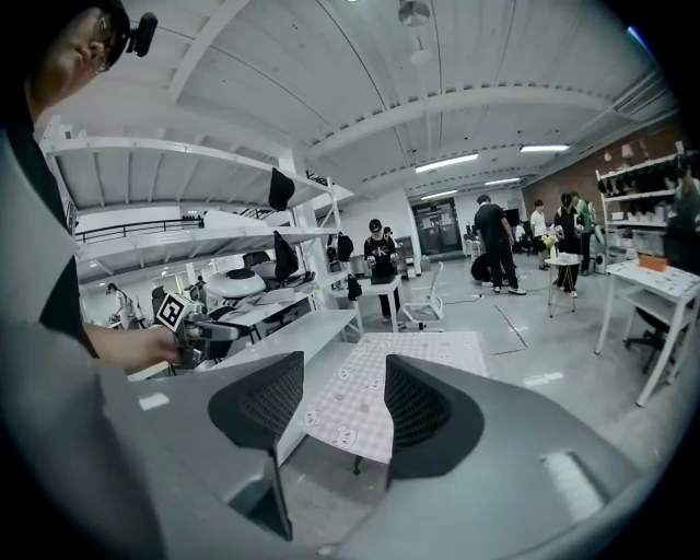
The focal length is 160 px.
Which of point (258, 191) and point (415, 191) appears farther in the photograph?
point (415, 191)

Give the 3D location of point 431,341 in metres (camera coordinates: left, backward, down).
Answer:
(-0.458, -0.802, 0.360)

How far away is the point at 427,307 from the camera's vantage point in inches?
62.31

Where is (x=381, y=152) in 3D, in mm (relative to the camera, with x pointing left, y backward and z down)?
(-637, -2615, -2260)

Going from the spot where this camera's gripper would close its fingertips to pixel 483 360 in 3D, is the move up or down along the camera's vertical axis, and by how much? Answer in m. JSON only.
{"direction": "down", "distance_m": 0.309}

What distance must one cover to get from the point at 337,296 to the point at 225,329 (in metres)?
1.811

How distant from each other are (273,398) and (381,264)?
2.226m

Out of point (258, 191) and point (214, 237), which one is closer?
point (214, 237)

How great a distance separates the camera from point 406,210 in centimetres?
460.9

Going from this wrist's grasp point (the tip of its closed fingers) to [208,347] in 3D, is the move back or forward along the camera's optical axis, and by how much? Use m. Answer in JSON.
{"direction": "forward", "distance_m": 0.179}

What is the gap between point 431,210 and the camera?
4866mm

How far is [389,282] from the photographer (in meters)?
1.898

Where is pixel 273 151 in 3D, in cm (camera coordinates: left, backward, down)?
(89.5, -167.0, -152.7)

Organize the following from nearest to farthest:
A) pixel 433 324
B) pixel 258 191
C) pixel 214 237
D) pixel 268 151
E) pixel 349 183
pixel 214 237 → pixel 258 191 → pixel 268 151 → pixel 433 324 → pixel 349 183

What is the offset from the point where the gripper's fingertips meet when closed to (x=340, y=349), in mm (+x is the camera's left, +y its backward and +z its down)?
(60, -1685, 795)

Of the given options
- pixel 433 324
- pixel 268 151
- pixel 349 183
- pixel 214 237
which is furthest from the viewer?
pixel 349 183

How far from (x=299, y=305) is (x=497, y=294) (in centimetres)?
325.9

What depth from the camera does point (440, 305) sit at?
162.7cm

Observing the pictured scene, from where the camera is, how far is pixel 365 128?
5.614 feet

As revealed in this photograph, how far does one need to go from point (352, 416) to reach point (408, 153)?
12.641 ft

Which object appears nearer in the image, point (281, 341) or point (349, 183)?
point (281, 341)

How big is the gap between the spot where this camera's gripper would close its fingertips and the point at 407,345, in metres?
0.874

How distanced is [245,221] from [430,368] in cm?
518.5

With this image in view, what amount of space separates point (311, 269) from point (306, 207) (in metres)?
0.756

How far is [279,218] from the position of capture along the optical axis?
4.546 meters

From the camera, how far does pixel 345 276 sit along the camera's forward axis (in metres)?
1.567

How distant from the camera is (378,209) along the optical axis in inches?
186.64
